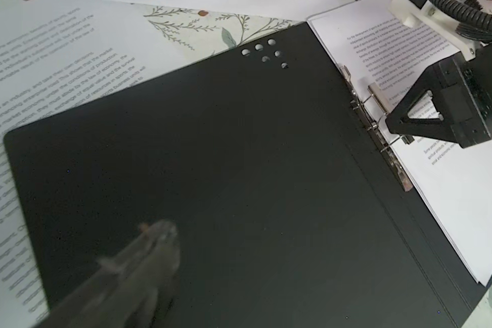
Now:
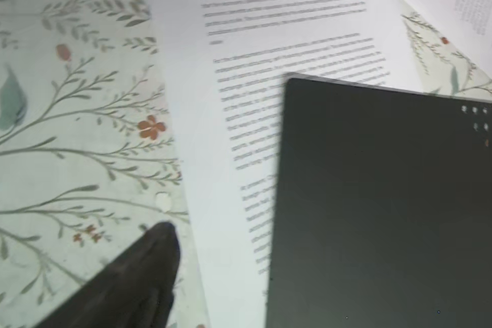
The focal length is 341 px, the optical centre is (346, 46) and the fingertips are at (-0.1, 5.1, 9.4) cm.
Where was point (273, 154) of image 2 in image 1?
[17, 206]
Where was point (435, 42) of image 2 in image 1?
[192, 19]
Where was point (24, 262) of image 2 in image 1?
out of view
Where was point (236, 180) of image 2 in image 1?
out of view
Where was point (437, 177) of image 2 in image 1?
[237, 122]
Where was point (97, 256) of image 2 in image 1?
out of view
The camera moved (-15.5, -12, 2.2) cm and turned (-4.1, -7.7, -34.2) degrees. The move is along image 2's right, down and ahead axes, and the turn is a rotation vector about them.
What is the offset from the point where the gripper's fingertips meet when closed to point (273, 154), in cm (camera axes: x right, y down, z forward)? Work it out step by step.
Same point in image 1: (17, 206)
Lens distortion: small
Corrected for the turn = (17, 206) rotated by (4.1, 7.7, 34.2) degrees = (76, -10)
Shift in x = 76 − 273 = -197 px
Pixels from centre = 76 − 346 = -270 px
Depth = (focal length × move right − pixels from centre × move ahead) / shift = (341 × (-15.5) − (-270) × 2.2) / (-197) = (-5285.5 − (-594)) / (-197) = -4691.5 / (-197) = 23.8 cm
Right of the camera ≈ -5.1 cm
Down from the camera ≈ 7.2 cm
Offset = (right, down, depth) − fingertips = (-5.1, 7.2, 23.8) − (-0.1, 5.1, 9.4) = (-5.0, 2.1, 14.4) cm
Between the fingers? no
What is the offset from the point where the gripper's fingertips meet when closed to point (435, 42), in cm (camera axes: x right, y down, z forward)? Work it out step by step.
Same point in image 1: (192, 19)
Lens distortion: small
Corrected for the turn = (192, 19) rotated by (4.1, 7.7, 34.2) degrees = (287, -70)
Shift in x = 287 − 435 = -148 px
Pixels from centre = 287 − 346 = -59 px
Depth = (focal length × move right − pixels from centre × move ahead) / shift = (341 × (-15.5) − (-59) × 2.2) / (-148) = (-5285.5 − (-129.8)) / (-148) = -5155.7 / (-148) = 34.8 cm
Right of the camera = (x − centre x) × depth / focal length = (435 − 346) × 34.8 / 341 = 9.1 cm
Down from the camera = (y − centre y) × depth / focal length = (42 − 46) × 34.8 / 341 = -0.4 cm
Offset = (right, down, depth) − fingertips = (9.1, -0.4, 34.8) − (-0.1, 5.1, 9.4) = (9.2, -5.5, 25.4) cm
Between the fingers? no
